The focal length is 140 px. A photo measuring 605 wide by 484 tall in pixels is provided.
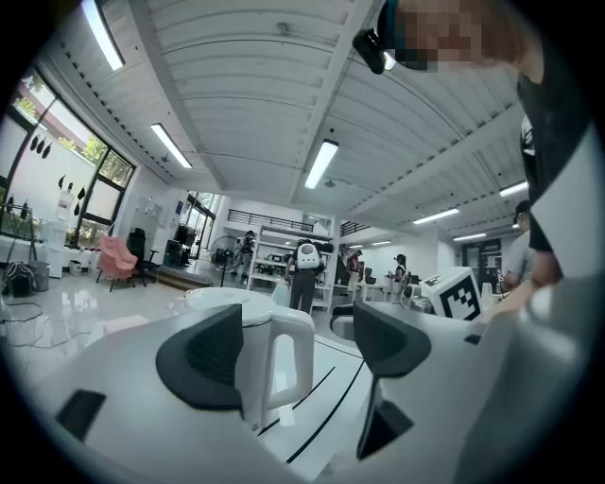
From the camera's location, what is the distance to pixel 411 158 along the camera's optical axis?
1.732m

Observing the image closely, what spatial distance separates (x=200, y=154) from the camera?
2.090m

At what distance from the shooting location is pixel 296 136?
184.0 cm

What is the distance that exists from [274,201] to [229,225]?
6.586 feet

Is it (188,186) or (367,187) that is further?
(188,186)

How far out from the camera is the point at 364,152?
1924 mm

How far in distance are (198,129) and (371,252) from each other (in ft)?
21.034

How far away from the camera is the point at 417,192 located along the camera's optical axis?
2.508 m

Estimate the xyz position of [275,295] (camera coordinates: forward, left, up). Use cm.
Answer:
(235.9, 43.6, -100.0)

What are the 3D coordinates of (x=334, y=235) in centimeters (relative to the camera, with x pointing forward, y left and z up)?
(404.4, -96.6, 6.3)

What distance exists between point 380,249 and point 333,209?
110.52 inches

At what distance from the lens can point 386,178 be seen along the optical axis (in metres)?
2.384

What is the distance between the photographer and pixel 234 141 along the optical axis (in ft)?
6.579

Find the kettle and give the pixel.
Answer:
(268,350)

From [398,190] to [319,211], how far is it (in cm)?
216.7

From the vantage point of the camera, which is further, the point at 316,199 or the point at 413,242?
the point at 413,242

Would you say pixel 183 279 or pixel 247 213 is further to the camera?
pixel 247 213

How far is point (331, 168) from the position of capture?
247.9 centimetres
